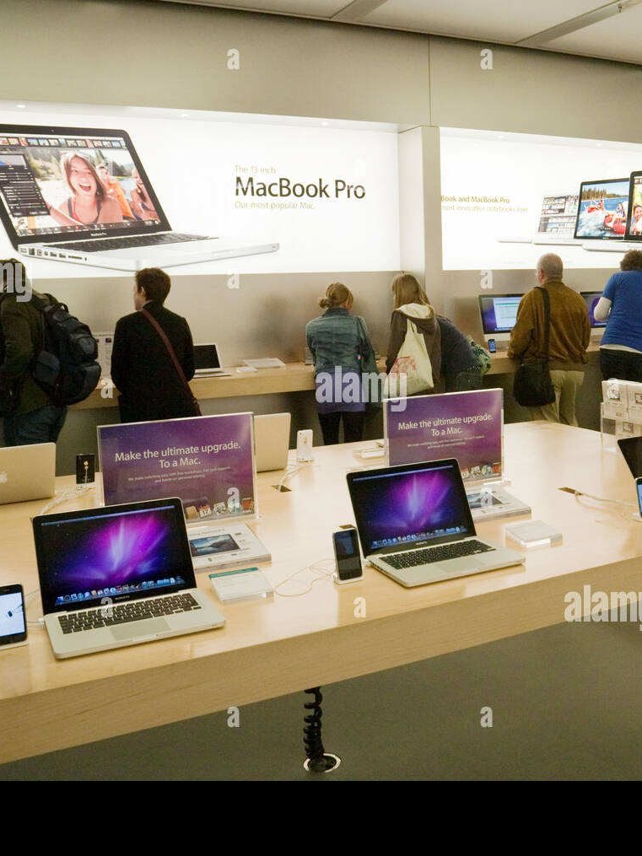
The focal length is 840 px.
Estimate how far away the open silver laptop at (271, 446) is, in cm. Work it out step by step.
Opposite edges: (271, 413), (271, 471)
True size ~ 23.3 cm
Apparent size = 471 - 413 = 58 px
Distance = focal length * true size / apparent size = 840 * 23.3 / 58 = 337.4 cm
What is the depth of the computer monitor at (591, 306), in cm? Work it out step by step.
Opposite edges: (591, 291), (594, 327)
True size ~ 31.6 cm
Apparent size = sqrt((594 - 591)**2 + (327 - 291)**2) = 36 px
Distance = focal length * true size / apparent size = 840 * 31.6 / 36 = 737.3 cm
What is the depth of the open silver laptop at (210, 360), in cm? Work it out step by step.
Opposite edges: (210, 343), (210, 376)
True size ~ 21.6 cm
Apparent size = 376 - 343 = 33 px
Distance = focal length * true size / apparent size = 840 * 21.6 / 33 = 549.8 cm
